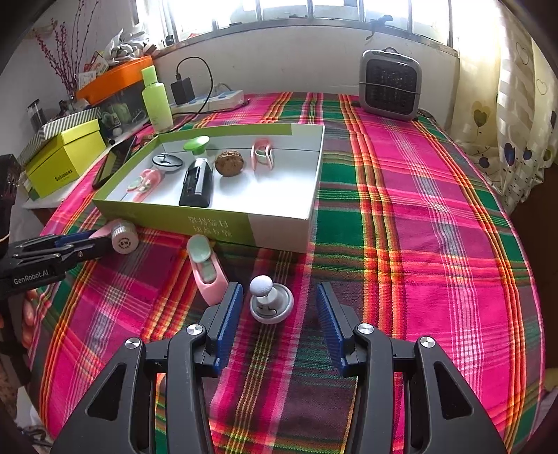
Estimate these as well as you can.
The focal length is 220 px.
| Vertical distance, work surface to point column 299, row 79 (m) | 0.02 |
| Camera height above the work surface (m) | 0.13 |
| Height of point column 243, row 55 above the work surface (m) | 0.11 |
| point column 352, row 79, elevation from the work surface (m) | 0.03 |
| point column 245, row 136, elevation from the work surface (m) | 0.02 |
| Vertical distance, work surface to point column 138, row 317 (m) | 0.00 |
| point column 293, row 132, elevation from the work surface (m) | 0.03 |
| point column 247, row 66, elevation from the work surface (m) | 0.08 |
